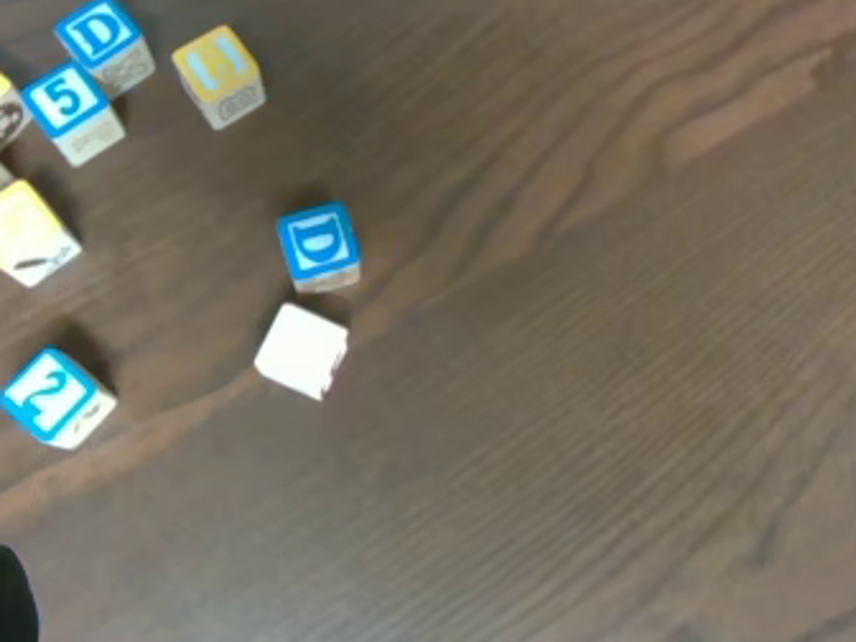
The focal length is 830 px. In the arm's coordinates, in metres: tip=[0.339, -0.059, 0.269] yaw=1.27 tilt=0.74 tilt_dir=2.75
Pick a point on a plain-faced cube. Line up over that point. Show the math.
Plain-faced cube: pixel (299, 350)
Spot straight below the gripper: (381, 579)
Error right in the image ≈ -0.038 m
Error up in the image ≈ 0.094 m
Image right, in the arm's axes = (cos(yaw), sin(yaw)) = (cos(1.27), sin(1.27)) = (0.296, 0.955)
Image up, in the arm's axes = (-sin(yaw), cos(yaw)) = (-0.955, 0.296)
Move = error right · image right + error up · image up = -0.038 · (0.296, 0.955) + 0.094 · (-0.955, 0.296) = (-0.101, -0.008) m
Target = tip + move = (0.339, -0.059) + (-0.101, -0.008) = (0.238, -0.067) m
Distance to move = √((-0.101)² + (-0.008)²) = 0.101 m
Lined up before the move (within 0.02 m)? 0.101 ≥ 0.02, so no
